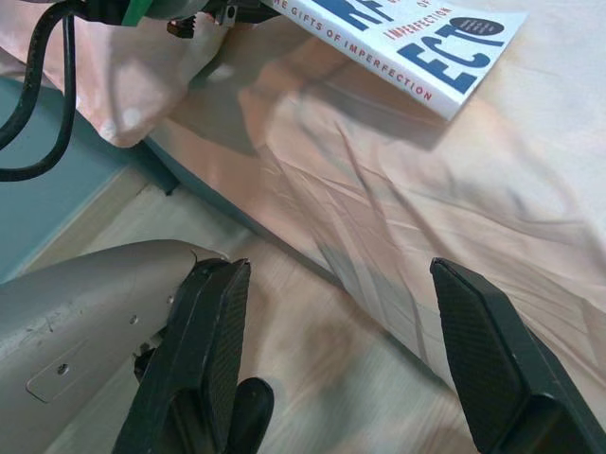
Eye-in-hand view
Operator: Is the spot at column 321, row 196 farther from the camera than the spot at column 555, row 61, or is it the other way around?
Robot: the spot at column 321, row 196
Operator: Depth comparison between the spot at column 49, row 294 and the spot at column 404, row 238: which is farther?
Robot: the spot at column 404, row 238
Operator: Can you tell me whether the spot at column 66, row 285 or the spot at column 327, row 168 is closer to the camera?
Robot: the spot at column 66, row 285
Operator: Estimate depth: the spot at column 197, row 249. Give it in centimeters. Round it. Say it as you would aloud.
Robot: thirty centimetres
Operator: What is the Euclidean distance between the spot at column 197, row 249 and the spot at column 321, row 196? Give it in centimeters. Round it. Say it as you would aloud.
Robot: eleven centimetres
